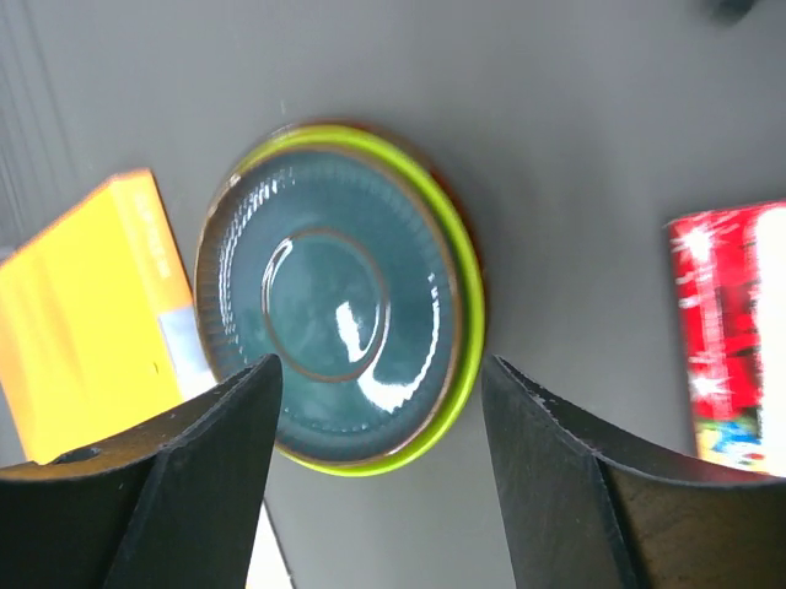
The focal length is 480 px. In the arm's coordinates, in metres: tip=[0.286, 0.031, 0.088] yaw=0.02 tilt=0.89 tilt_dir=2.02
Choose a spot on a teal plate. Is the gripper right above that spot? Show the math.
Teal plate: pixel (326, 269)
Where the gripper would land: (438, 340)
Offset right in the picture ≈ -0.052 m
Offset up in the picture ≈ 0.027 m
Picture right, in the arm's axes = (cos(yaw), sin(yaw)) = (cos(0.02), sin(0.02)) = (1.000, 0.020)
Picture up, in the arm's axes = (-sin(yaw), cos(yaw)) = (-0.020, 1.000)
Move = offset right · picture right + offset up · picture up = -0.052 · (1.000, 0.020) + 0.027 · (-0.020, 1.000) = (-0.053, 0.026) m
Goal = tip + move = (0.286, 0.031) + (-0.053, 0.026) = (0.233, 0.057) m
Distance to move = √((-0.053)² + 0.026²) = 0.059 m
Lined up (within 0.02 m)? 0.059 ≥ 0.02, so no
